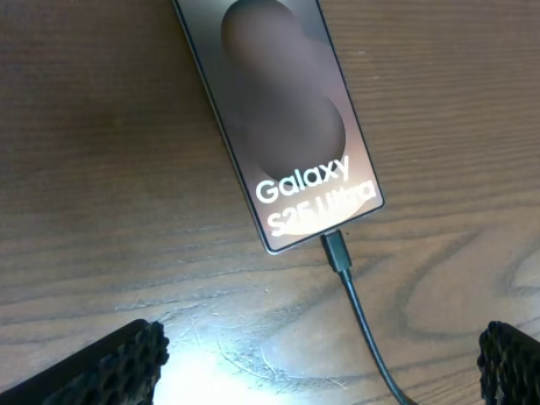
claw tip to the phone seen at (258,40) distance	6.6 in
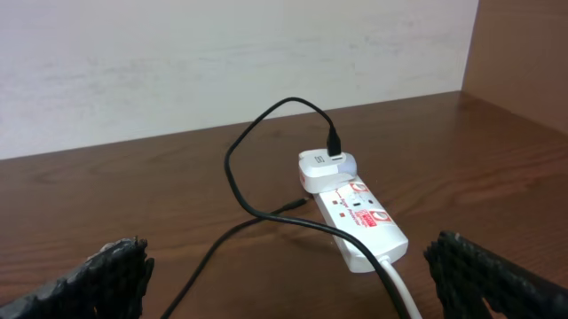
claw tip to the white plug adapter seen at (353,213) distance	8.7 in
